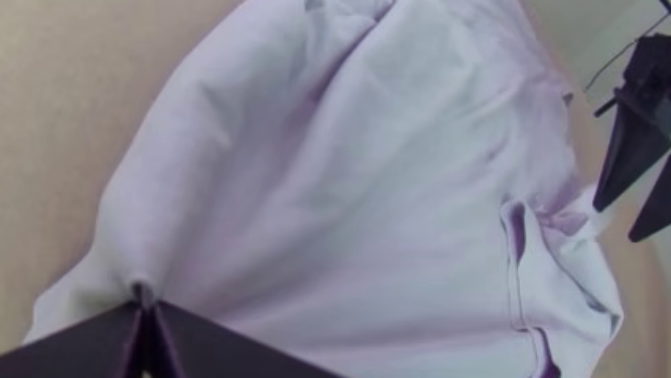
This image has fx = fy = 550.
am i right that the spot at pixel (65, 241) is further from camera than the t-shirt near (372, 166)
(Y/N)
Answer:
N.
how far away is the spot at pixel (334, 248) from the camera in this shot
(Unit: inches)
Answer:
About 10.4 in.
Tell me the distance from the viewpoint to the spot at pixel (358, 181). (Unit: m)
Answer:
About 0.292 m.
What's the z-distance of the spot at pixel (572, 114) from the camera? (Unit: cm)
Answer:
About 66.5 cm.
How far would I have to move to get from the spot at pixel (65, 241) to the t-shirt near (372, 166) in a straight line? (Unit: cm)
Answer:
About 17.0 cm.
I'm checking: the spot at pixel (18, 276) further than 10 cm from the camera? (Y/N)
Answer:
Y.
